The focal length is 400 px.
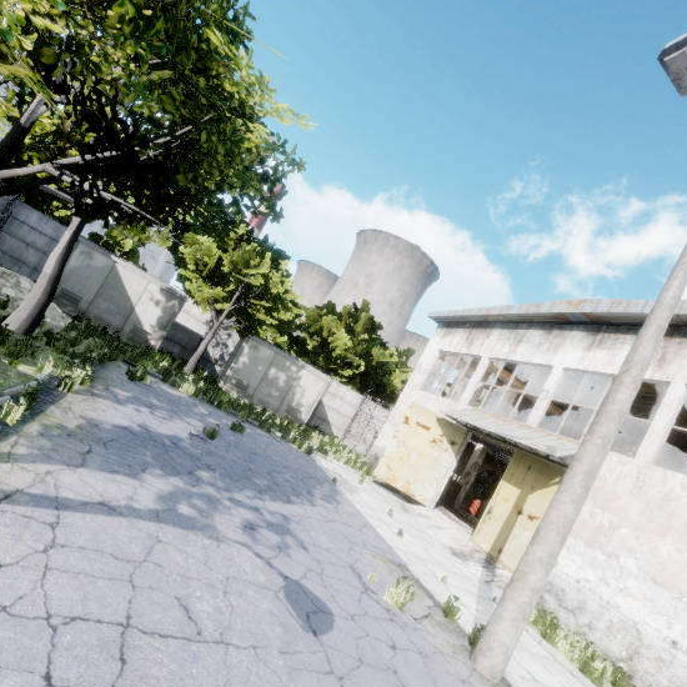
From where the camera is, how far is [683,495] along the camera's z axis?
10783 mm

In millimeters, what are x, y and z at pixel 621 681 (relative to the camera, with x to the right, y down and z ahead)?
(6240, 7634, 8941)

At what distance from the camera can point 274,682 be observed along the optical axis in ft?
12.0

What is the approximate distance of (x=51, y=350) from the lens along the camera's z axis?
10723mm

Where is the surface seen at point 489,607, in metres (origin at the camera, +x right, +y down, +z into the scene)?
(3.56, 6.53, 9.70)

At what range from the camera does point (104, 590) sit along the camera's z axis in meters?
3.61

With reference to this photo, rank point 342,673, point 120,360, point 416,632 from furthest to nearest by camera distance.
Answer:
point 120,360, point 416,632, point 342,673

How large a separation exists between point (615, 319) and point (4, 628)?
17.7 m

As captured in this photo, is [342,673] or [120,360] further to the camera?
[120,360]

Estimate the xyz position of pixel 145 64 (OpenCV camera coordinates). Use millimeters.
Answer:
(-2040, -2848, 4152)

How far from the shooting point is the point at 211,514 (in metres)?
6.42

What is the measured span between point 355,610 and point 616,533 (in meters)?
9.50

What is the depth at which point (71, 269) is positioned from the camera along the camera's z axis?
1818 cm

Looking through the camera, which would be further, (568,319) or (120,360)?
(568,319)

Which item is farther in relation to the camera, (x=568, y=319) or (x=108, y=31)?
(x=568, y=319)

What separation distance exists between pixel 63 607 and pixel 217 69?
761 cm

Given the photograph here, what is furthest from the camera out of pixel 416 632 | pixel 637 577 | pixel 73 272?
pixel 73 272

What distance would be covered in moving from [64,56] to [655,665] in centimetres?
1550

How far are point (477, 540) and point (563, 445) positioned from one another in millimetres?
4818

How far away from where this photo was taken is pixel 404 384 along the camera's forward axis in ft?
105

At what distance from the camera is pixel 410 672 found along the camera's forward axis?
5099 mm

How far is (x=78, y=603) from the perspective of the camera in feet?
10.8

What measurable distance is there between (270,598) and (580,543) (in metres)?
11.1
